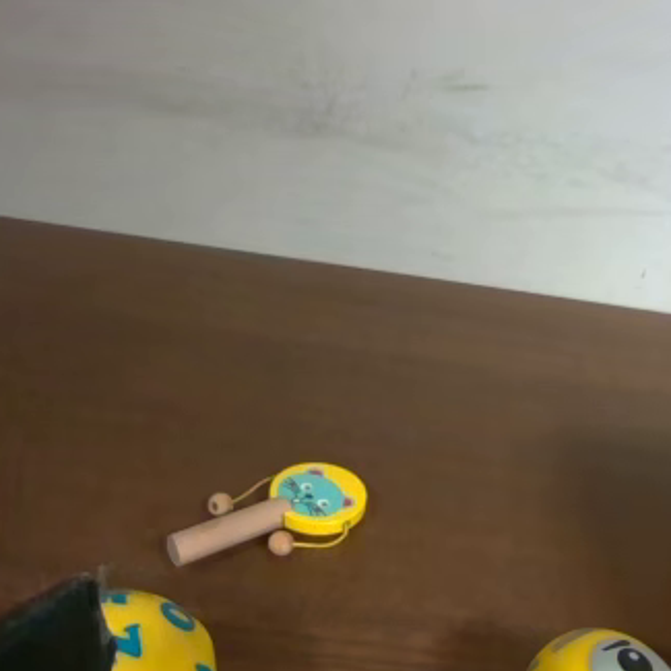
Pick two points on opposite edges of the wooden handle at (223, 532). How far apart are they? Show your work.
Physical size ≈ 5.9 cm
Endpoints: (168, 553), (290, 507)
Size in pixels = √((290 - 168)² + (553 - 507)²) = 130 px
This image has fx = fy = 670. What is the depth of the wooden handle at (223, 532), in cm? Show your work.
Distance = focal length · physical size / size in pixels = 670 · 5.9 / 130 = 30.4 cm
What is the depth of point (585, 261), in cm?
60.6
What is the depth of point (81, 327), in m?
0.477
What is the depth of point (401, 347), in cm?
50.7
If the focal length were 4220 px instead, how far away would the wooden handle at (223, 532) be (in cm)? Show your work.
Distance = focal length · physical size / size in pixels = 4220 · 5.9 / 130 = 191.5 cm
